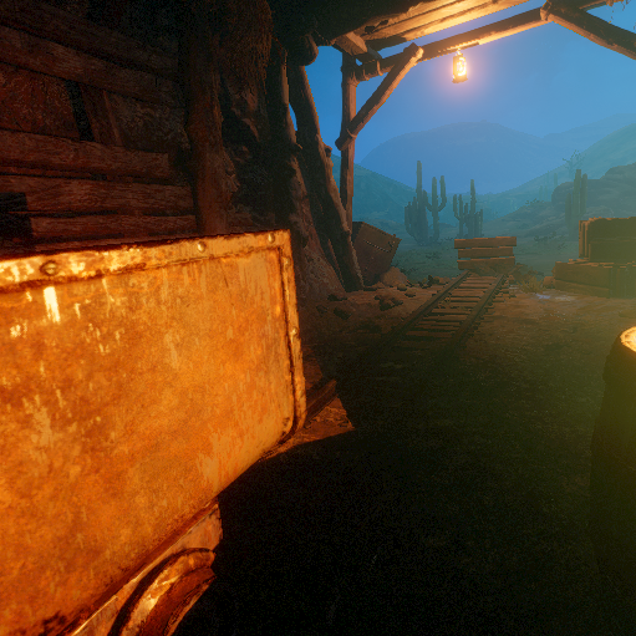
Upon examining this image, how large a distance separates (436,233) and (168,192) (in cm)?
2553

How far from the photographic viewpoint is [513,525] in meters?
1.89

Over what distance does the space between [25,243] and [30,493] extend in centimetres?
334

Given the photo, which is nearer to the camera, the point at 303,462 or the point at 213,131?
the point at 303,462

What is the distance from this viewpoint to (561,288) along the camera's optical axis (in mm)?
6539

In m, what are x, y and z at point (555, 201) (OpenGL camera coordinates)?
(19.30, 9.65, -32.56)

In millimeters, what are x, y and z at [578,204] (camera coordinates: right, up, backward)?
(12954, 5735, -20027)

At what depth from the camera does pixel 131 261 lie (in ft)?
2.64

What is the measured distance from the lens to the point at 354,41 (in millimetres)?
6312

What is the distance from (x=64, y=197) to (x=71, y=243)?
1.18ft

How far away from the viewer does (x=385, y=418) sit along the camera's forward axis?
299 centimetres

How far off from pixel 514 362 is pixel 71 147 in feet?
13.9

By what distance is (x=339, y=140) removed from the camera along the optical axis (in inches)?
302

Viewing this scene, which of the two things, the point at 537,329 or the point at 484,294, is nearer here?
the point at 537,329

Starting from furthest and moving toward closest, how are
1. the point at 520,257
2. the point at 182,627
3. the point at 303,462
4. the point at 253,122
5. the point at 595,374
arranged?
the point at 520,257, the point at 253,122, the point at 595,374, the point at 303,462, the point at 182,627

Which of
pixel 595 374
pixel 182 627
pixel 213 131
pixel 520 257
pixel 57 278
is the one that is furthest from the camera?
pixel 520 257

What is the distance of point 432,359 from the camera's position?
400 centimetres

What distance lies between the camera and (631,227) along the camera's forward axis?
5.76 metres

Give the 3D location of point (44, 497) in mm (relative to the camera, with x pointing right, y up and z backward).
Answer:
(-482, -312, -709)

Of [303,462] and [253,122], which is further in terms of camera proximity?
[253,122]

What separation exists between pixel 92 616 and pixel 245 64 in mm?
4274

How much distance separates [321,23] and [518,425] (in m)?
5.39

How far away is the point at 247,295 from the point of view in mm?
1150
